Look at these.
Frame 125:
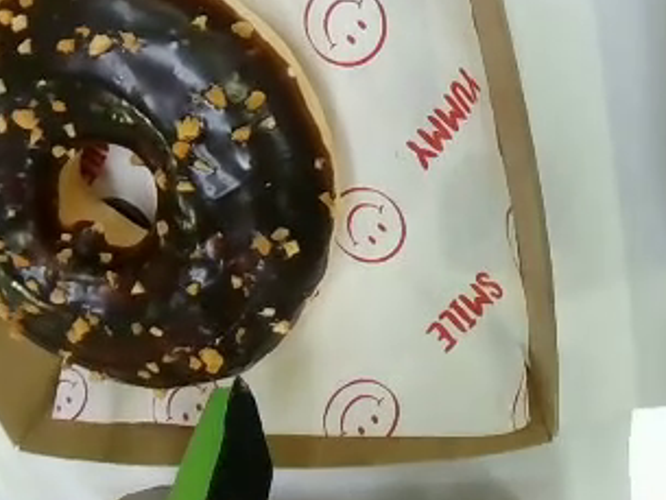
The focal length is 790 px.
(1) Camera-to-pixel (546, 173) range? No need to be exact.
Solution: 16 cm.
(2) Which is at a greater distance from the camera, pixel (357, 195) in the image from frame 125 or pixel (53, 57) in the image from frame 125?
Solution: Pixel (357, 195) in the image from frame 125.
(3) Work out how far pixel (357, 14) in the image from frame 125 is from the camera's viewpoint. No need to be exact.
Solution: 16 cm.
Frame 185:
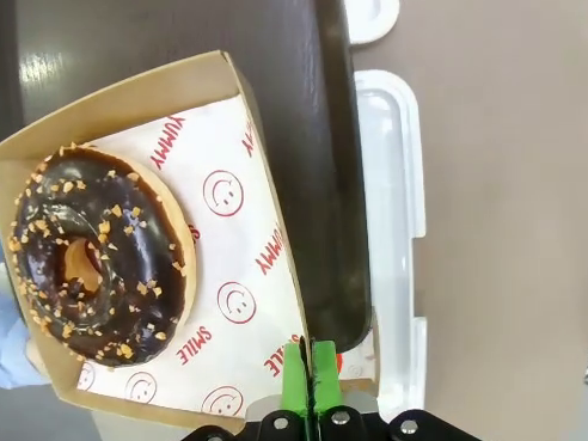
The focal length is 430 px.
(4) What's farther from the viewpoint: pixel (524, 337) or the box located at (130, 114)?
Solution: Pixel (524, 337).
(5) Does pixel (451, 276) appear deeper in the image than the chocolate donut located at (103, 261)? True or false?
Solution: True.
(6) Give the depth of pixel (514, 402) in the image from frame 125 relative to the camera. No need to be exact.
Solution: 18 cm.
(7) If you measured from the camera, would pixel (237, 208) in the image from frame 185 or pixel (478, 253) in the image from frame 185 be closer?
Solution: Pixel (237, 208) in the image from frame 185.
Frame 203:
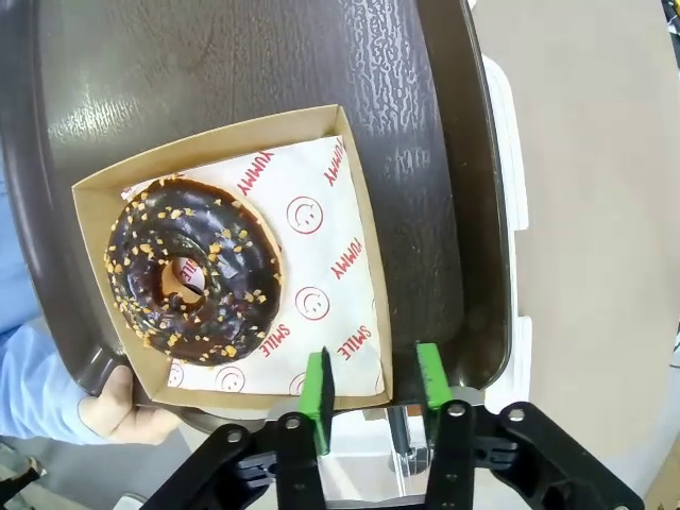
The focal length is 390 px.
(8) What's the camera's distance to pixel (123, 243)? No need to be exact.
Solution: 15 cm.
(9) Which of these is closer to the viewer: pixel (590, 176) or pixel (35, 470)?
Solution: Pixel (590, 176).
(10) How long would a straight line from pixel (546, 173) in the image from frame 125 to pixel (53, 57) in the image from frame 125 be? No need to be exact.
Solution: 10 cm.
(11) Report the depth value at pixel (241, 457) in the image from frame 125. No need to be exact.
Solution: 13 cm.
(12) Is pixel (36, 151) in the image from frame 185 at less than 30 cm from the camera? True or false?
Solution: True.
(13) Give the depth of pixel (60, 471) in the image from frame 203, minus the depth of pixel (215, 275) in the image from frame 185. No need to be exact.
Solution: 227 cm.
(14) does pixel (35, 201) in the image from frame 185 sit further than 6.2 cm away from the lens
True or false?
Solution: True.
